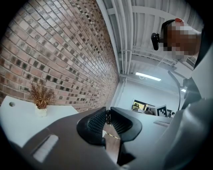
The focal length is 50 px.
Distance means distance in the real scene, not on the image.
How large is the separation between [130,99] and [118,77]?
161.4cm

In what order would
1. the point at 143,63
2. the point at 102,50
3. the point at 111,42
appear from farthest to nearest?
the point at 143,63 > the point at 111,42 > the point at 102,50

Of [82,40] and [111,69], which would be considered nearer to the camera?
[82,40]

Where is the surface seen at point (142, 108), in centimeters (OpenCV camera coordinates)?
(224.4, 159.4, 263.7)

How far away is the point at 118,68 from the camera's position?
2.501 meters

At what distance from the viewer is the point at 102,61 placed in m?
1.053

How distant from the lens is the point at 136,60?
1.673 m

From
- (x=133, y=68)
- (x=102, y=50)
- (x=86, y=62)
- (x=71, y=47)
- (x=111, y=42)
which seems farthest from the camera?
(x=133, y=68)

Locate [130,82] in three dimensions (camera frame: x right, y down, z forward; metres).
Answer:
(1.578, -0.095, 3.245)

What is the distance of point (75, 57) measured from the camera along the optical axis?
0.508 meters

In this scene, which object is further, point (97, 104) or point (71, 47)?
point (97, 104)

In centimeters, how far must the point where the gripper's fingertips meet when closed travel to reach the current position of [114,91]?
305.6

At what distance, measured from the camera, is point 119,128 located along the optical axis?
0.069 m

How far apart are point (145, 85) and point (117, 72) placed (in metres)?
2.228

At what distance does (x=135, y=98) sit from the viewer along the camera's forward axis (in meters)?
2.866

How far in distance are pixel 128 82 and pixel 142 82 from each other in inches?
37.81

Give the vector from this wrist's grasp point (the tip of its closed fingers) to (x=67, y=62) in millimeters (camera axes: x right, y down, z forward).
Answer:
(-445, -287, 330)

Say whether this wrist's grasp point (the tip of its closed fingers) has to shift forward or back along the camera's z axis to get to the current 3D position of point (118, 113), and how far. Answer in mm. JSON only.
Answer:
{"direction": "back", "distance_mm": 30}

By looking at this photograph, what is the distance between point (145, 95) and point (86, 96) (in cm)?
340.7

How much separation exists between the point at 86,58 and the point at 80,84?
0.398m

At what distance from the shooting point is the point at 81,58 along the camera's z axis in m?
0.588

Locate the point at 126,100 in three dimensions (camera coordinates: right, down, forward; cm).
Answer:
(123.2, 107.0, 296.9)

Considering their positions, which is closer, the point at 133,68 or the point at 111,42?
the point at 111,42

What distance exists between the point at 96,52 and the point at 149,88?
12.156 feet

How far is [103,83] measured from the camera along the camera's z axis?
1.415m

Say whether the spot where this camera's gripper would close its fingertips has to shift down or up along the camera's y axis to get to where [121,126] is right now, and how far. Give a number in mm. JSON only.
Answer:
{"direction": "down", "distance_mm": 17}

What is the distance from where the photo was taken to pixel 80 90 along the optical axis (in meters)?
0.735
